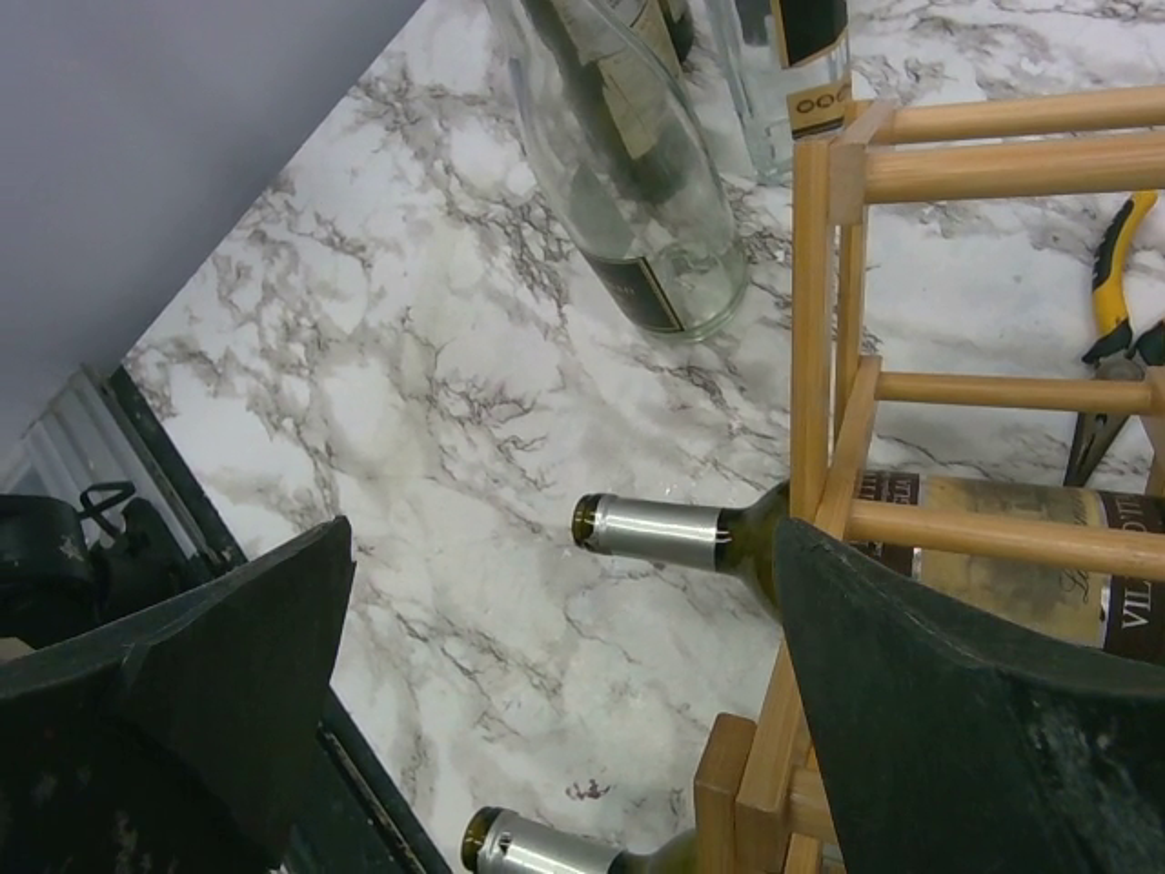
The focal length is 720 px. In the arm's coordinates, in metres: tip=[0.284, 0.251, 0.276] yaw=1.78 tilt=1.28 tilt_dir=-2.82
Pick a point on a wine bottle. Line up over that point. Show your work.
Wine bottle: pixel (612, 141)
Where the gripper would land: (761, 654)
Error right in the picture ≈ -0.012 m
Error up in the picture ≈ 0.188 m
Picture right, in the arm's axes = (cos(yaw), sin(yaw)) = (cos(1.78), sin(1.78)) = (-0.208, 0.978)
Picture up, in the arm's axes = (-sin(yaw), cos(yaw)) = (-0.978, -0.208)
Move = error right · picture right + error up · picture up = -0.012 · (-0.208, 0.978) + 0.188 · (-0.978, -0.208) = (-0.181, -0.051) m
Goal = tip + move = (0.284, 0.251) + (-0.181, -0.051) = (0.103, 0.200) m
Distance to move = √((-0.181)² + (-0.051)²) = 0.188 m
Lined up already (within 0.02 m)? 0.188 ≥ 0.02, so no
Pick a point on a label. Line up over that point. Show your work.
Label: pixel (814, 108)
Where the gripper would land: (761, 654)
Error right in the picture ≈ 0.070 m
Error up in the picture ≈ 0.282 m
Picture right, in the arm's axes = (cos(yaw), sin(yaw)) = (cos(1.78), sin(1.78)) = (-0.208, 0.978)
Picture up, in the arm's axes = (-sin(yaw), cos(yaw)) = (-0.978, -0.208)
Move = error right · picture right + error up · picture up = 0.070 · (-0.208, 0.978) + 0.282 · (-0.978, -0.208) = (-0.290, 0.010) m
Goal = tip + move = (0.284, 0.251) + (-0.290, 0.010) = (-0.006, 0.261) m
Distance to move = √((-0.290)² + 0.010²) = 0.290 m
Lined up already (within 0.02 m)? 0.290 ≥ 0.02, so no
